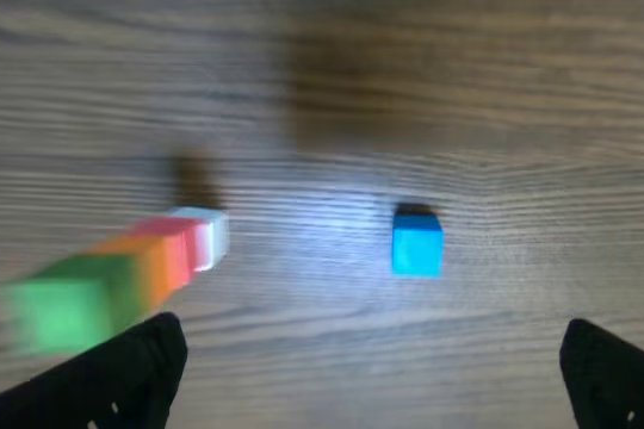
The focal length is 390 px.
- If I add a logo on one half, which half makes it overlap the green cube at (x=78, y=304), right or left?
- Left.
- If the image were rotated 180 degrees, which side of the orange cube at (x=147, y=248) would the small blue cube at (x=416, y=231) be on, right or left?
- Left.
- If y coordinates were measured upward from the bottom edge of the photo, which of the small blue cube at (x=416, y=231) or the green cube at (x=78, y=304) would have the smaller y?
- The green cube.
- Moving at the same steady speed straight from the camera, which could the gripper reach first, the small blue cube at (x=416, y=231) or the green cube at (x=78, y=304)?
- The green cube.
- When the gripper slides sideways to push the orange cube at (x=147, y=248), which side of the gripper trails, left or right, from the camera's view?
- Right.
- If the gripper were directly over the green cube at (x=78, y=304) but should be over the small blue cube at (x=416, y=231), which way should it shift to correct the error, left or right?
- Right.
